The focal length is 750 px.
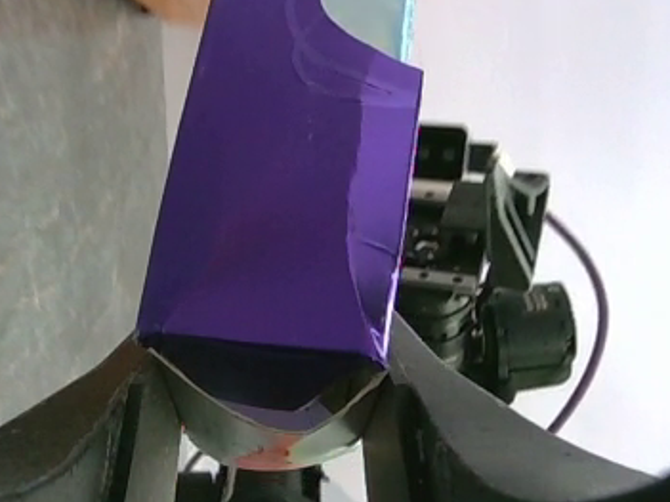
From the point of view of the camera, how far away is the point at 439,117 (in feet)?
2.748

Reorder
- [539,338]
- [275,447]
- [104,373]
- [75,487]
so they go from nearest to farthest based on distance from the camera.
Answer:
1. [75,487]
2. [104,373]
3. [275,447]
4. [539,338]

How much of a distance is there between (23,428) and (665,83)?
0.882 m

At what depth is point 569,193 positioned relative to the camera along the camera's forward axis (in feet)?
2.827

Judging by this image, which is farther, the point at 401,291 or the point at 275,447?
the point at 401,291

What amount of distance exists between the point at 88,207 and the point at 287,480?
257mm

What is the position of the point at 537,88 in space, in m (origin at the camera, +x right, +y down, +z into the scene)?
(0.222, -0.180, 0.837)

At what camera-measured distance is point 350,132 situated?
0.410ft

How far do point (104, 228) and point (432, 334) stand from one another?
254mm

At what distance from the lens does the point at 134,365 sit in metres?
0.105

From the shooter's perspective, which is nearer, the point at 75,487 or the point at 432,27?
the point at 75,487

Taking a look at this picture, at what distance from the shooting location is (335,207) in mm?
119

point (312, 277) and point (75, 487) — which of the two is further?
point (312, 277)

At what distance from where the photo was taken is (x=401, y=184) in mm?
122

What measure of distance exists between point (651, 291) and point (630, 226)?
0.268 ft

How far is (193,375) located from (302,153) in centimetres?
3.9

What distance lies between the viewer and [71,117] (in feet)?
1.560

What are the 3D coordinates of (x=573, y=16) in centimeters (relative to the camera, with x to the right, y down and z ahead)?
(25.9, -25.6, 82.4)

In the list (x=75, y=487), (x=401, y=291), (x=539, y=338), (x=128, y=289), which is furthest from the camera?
(x=128, y=289)

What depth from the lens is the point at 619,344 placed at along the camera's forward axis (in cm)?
90.5

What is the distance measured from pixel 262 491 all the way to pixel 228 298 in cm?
48.4

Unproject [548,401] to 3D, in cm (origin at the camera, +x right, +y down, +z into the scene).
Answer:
(23.9, 16.9, 86.9)

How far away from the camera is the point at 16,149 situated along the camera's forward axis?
0.387 m
